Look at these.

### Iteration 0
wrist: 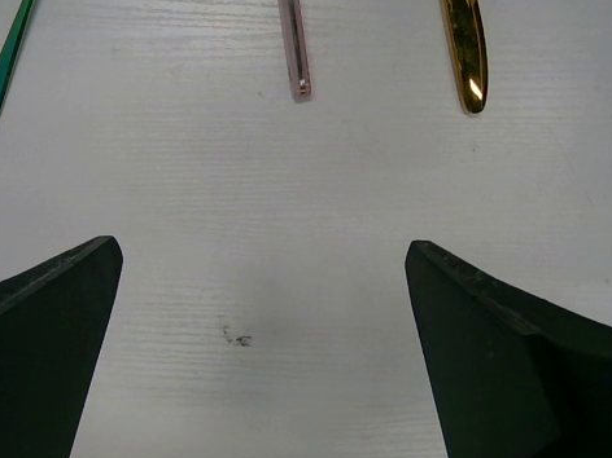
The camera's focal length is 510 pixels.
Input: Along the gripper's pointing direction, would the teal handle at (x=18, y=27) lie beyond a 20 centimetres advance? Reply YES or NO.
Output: NO

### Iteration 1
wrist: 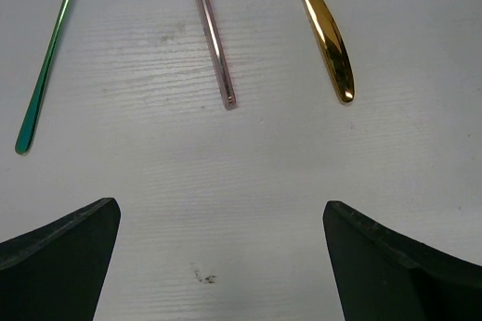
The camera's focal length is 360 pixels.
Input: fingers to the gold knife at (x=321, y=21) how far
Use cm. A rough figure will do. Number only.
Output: 19

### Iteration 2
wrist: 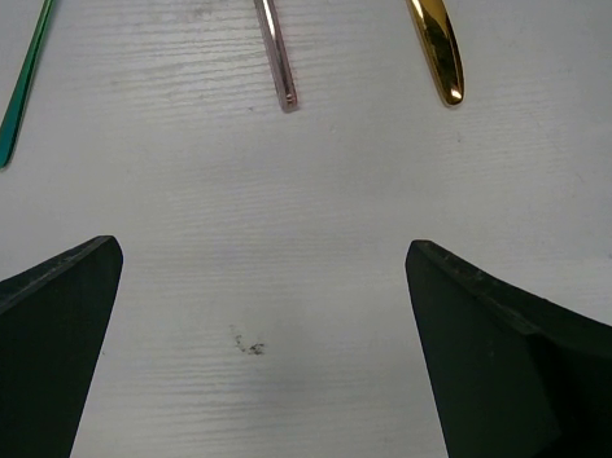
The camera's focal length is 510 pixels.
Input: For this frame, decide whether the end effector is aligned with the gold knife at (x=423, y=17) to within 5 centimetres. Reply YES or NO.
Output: NO
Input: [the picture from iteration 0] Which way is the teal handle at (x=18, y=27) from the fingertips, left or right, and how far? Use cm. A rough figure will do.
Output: left by 13
